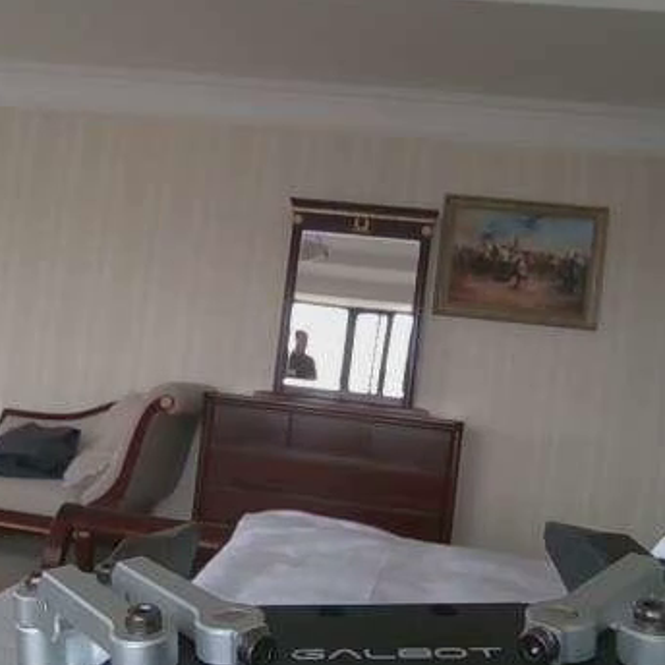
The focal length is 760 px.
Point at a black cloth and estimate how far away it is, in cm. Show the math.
Position in the image: (29, 451)
Edge pixels: (25, 477), (28, 423)
Apparent size = sqrt((28 - 25)**2 + (477 - 423)**2) = 54 px
Actual size ~ 24.8 cm
Distance from the camera = focal length * actual size / apparent size = 760 * 24.8 / 54 = 349.0 cm
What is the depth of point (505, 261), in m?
3.75
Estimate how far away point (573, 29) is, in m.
3.00
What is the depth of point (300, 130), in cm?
388.8
